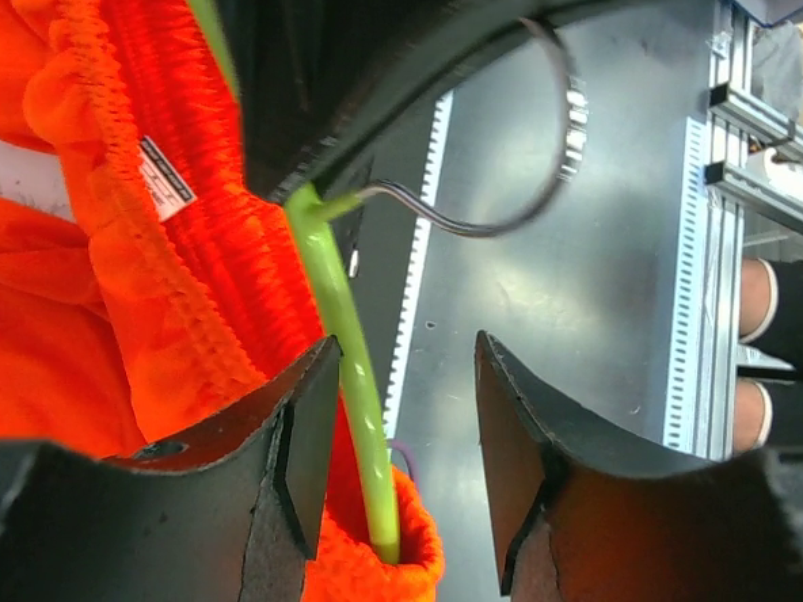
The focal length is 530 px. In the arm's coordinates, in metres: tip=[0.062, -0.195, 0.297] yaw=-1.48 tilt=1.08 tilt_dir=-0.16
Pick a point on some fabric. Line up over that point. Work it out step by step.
Fabric: pixel (75, 343)
Spot straight below the gripper: (252, 351)
Offset right in the image ≈ -0.117 m
Offset up in the image ≈ 0.006 m
Image right, in the arm's axes = (cos(yaw), sin(yaw)) = (cos(-1.48), sin(-1.48)) = (0.091, -0.996)
Image up, in the arm's axes = (-sin(yaw), cos(yaw)) = (0.996, 0.091)
Move = offset right × image right + offset up × image up = -0.117 × (0.091, -0.996) + 0.006 × (0.996, 0.091) = (-0.005, 0.117) m
New position = tip + move = (0.062, -0.195) + (-0.005, 0.117) = (0.057, -0.078) m
Distance to move = √((-0.005)² + 0.117²) = 0.117 m
Lined up before moving (within 0.02 m)? 0.117 ≥ 0.02, so no
